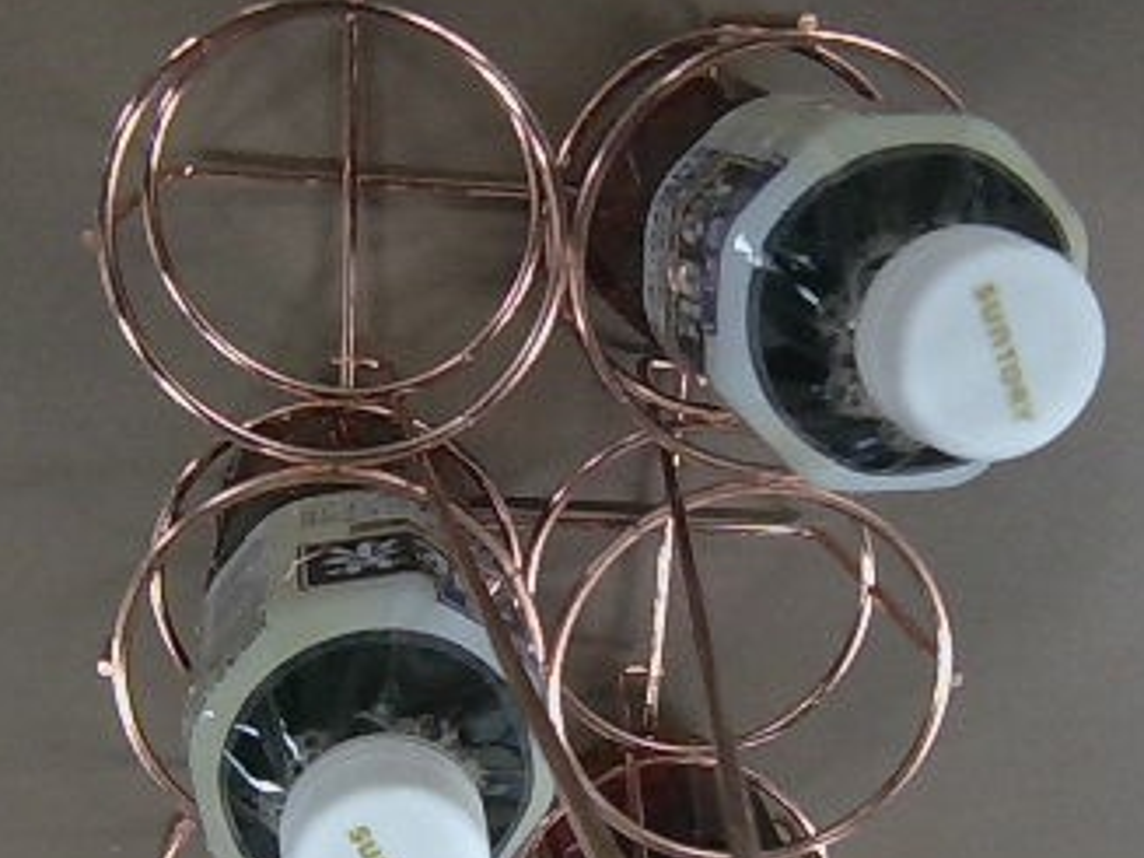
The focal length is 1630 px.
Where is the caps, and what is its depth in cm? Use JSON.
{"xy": [977, 341], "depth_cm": 23.8}
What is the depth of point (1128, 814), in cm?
50.0
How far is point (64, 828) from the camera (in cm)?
46.8
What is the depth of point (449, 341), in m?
0.425
